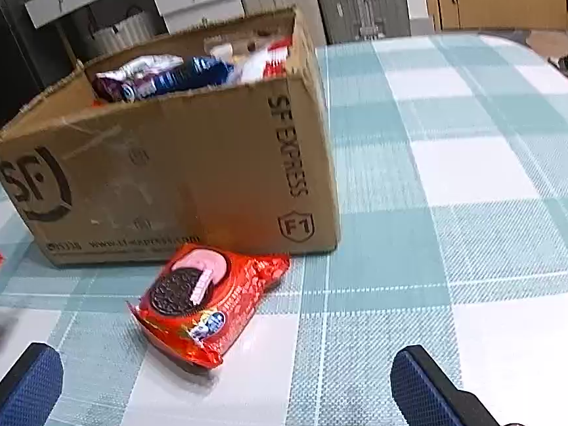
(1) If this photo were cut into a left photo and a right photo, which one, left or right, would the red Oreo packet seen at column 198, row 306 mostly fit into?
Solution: left
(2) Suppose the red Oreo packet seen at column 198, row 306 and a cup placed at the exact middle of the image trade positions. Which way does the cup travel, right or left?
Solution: left
